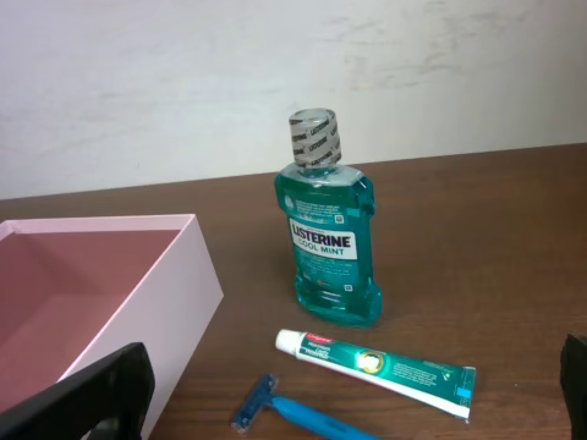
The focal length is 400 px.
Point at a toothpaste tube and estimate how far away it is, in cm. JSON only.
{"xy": [438, 384], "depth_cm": 26.1}
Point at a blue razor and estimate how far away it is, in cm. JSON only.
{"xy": [300, 414], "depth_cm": 25.9}
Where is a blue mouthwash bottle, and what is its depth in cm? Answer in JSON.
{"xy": [324, 188], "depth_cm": 26.2}
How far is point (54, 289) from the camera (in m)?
0.403
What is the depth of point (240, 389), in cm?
29.1
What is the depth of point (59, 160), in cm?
63.5
